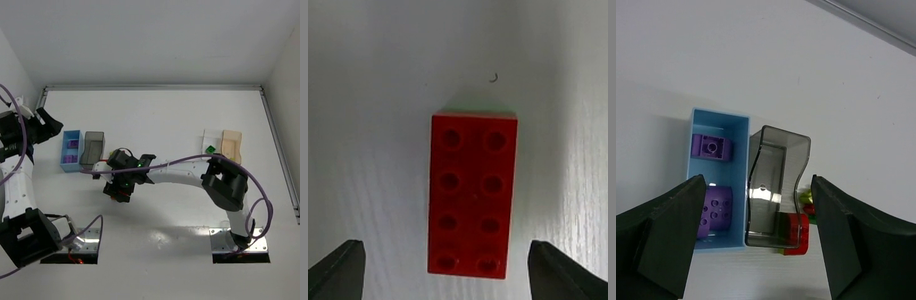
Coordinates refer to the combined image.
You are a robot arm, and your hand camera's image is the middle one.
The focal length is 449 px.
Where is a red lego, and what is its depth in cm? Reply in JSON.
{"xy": [473, 194], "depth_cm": 16.9}
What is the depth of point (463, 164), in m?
0.17
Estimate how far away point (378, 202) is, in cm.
20.4
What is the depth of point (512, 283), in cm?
20.8
